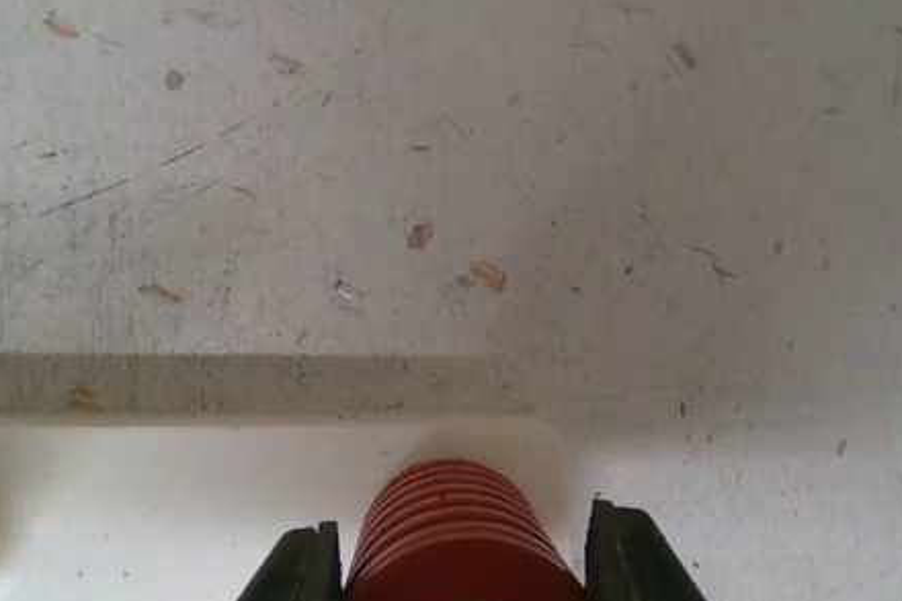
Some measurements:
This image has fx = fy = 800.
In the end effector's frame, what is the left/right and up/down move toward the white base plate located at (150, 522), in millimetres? Go 56 millimetres to the left and 32 millimetres down.
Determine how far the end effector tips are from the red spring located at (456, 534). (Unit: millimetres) Roughly 7 millimetres.
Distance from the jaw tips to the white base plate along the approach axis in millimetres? 39 millimetres along the approach axis.
